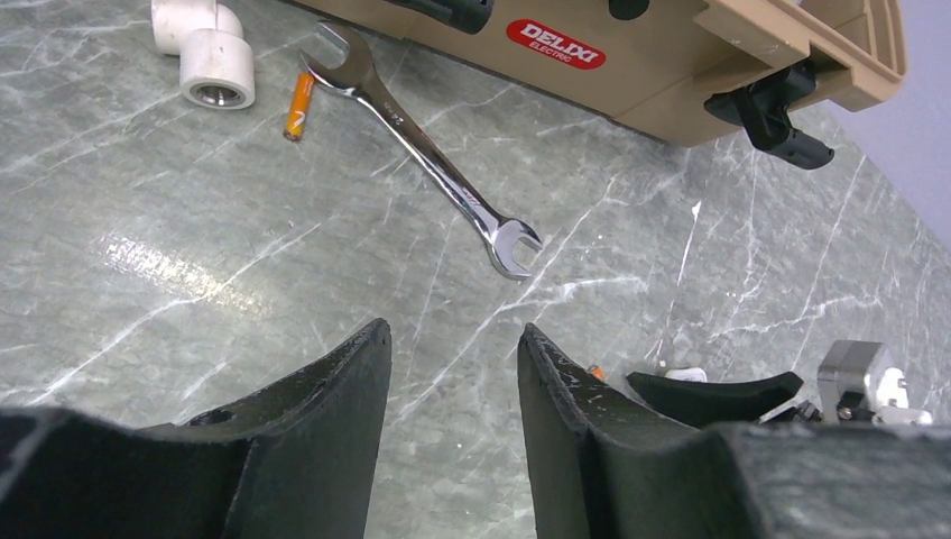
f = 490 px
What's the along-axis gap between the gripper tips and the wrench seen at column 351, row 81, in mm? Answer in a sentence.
The approach-axis offset between the TCP and the wrench seen at column 351, row 81 is 222 millimetres.
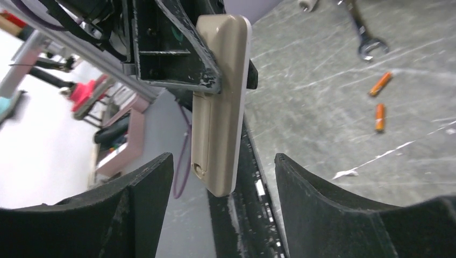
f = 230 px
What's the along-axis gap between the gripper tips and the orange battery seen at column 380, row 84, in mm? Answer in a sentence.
The approach-axis offset between the TCP and the orange battery seen at column 380, row 84 is 201 millimetres.
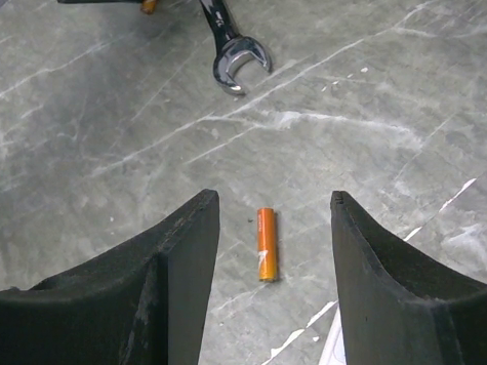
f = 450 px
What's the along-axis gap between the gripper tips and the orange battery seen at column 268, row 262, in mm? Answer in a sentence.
The approach-axis offset between the TCP and the orange battery seen at column 268, row 262 is 31 millimetres.
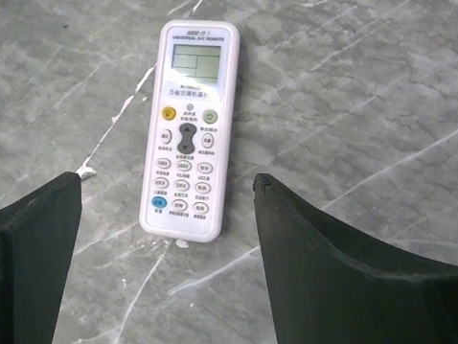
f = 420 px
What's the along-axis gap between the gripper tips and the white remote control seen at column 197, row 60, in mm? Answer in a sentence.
The approach-axis offset between the TCP and the white remote control seen at column 197, row 60 is 110 millimetres.
